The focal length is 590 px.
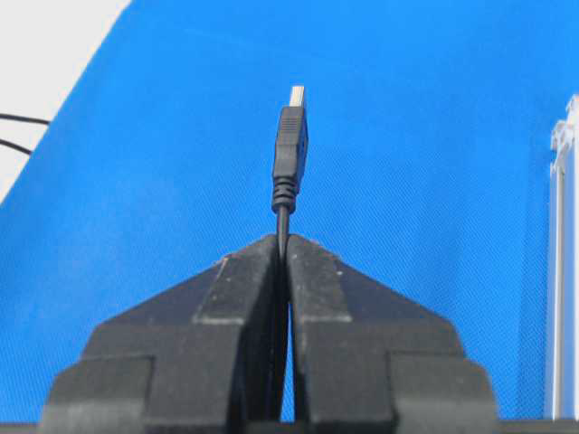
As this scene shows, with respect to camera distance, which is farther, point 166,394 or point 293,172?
point 293,172

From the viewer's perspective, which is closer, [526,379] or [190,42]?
[526,379]

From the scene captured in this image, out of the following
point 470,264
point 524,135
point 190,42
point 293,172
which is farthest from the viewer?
point 190,42

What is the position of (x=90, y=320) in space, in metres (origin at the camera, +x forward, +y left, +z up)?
(0.241, 0.080, -0.039)

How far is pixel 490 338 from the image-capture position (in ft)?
0.759

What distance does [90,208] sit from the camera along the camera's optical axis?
0.267 m

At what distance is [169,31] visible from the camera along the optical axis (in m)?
0.315

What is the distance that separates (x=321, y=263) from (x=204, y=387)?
5.4 cm

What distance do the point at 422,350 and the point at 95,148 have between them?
24.2 centimetres

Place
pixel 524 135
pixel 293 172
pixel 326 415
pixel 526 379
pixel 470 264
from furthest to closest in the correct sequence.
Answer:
pixel 524 135
pixel 470 264
pixel 526 379
pixel 293 172
pixel 326 415

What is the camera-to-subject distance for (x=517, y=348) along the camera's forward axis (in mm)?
229

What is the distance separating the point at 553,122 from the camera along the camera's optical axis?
28.2 cm

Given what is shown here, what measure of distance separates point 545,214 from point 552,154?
0.110ft

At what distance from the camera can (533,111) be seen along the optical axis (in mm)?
285

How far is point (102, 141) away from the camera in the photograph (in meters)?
0.285

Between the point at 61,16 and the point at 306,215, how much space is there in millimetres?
199

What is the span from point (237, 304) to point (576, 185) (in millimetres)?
202

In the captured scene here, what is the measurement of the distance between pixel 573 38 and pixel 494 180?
0.101 m

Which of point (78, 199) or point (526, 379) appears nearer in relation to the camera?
point (526, 379)

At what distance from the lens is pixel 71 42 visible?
330 millimetres

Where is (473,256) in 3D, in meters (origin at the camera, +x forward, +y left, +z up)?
(0.250, -0.080, -0.013)

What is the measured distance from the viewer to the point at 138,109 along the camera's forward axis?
293 millimetres

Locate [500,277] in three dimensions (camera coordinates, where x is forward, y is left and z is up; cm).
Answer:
(24.4, -8.9, -2.2)
